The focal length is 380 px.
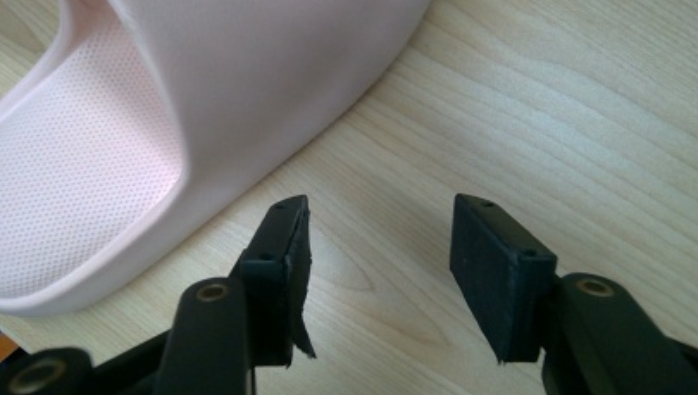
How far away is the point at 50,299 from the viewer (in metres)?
0.15

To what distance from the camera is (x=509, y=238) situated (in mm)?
77

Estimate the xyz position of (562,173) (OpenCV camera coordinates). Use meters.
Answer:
(0.091, -0.010, 0.158)

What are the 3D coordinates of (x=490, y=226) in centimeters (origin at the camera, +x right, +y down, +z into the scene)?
(3.1, 0.6, 8.2)

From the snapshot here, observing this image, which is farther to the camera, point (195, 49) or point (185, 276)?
point (185, 276)

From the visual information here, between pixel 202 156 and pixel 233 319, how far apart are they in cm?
7.8

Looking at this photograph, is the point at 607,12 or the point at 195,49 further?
the point at 607,12

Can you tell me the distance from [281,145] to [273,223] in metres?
0.07

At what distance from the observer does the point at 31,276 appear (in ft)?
0.48

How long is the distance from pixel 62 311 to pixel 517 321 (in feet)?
0.59

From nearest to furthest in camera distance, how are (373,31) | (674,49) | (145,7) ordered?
(145,7)
(373,31)
(674,49)

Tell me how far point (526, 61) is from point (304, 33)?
101 millimetres

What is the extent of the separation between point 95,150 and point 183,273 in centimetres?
6.3

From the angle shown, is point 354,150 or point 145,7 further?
point 354,150

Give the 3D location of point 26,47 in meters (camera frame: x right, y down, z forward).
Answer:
(-0.158, -0.074, 0.183)

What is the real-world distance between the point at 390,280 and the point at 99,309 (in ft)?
0.45

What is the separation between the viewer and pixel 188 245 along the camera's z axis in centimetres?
17.2

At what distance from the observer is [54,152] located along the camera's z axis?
0.15 m

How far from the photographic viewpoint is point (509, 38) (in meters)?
0.16

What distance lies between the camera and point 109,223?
0.15 meters

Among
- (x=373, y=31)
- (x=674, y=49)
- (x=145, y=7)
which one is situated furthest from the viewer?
(x=674, y=49)

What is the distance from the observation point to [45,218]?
5.72 inches

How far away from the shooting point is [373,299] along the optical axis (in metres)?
0.16
